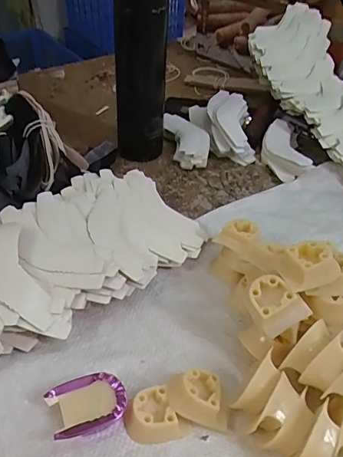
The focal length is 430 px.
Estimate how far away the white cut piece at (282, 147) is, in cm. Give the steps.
Edge pixels: (269, 125), (299, 176)
Physical size ≈ 8.0 cm
Size in the image = √((299 − 269)² + (176 − 125)²) = 59 px
Distance from the camera = focal length × physical size ÷ size in the image = 430 × 8.0 ÷ 59 = 58.3 cm
